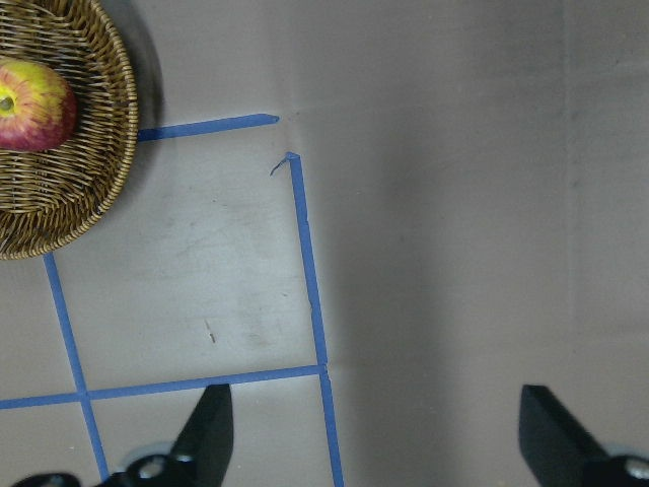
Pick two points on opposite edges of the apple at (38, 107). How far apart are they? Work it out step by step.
Physical size ≈ 6.4 cm
Edges: (38, 63), (38, 150)
Apparent size = 150 - 63 = 87 px
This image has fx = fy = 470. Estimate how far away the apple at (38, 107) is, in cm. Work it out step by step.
Distance = focal length * physical size / apparent size = 470 * 6.4 / 87 = 34.6 cm
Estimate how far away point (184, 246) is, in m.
0.428
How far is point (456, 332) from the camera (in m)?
0.442
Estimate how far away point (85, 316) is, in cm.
44.3
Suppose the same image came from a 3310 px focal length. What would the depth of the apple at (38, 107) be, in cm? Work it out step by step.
Distance = focal length * physical size / apparent size = 3310 * 6.4 / 87 = 243.5 cm
